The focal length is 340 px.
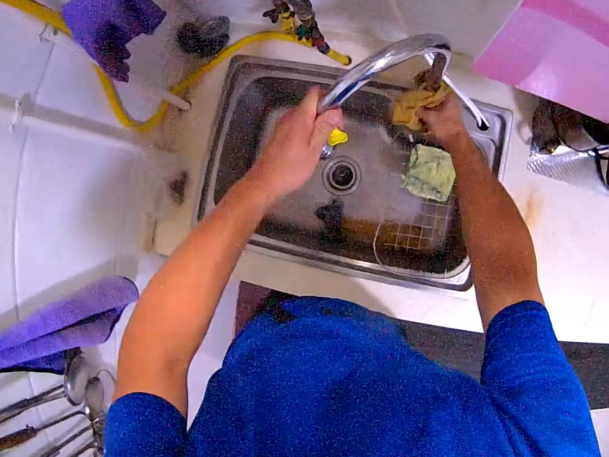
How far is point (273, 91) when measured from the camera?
0.776m

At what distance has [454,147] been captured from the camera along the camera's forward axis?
0.512 meters

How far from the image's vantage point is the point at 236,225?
36.8 cm

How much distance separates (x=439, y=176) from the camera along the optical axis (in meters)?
0.747

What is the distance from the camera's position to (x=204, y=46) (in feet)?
2.316

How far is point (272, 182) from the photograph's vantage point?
14.74 inches

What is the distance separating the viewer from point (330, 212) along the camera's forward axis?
918 mm

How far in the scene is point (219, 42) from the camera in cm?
70.0

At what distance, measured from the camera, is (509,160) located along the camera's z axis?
633 millimetres
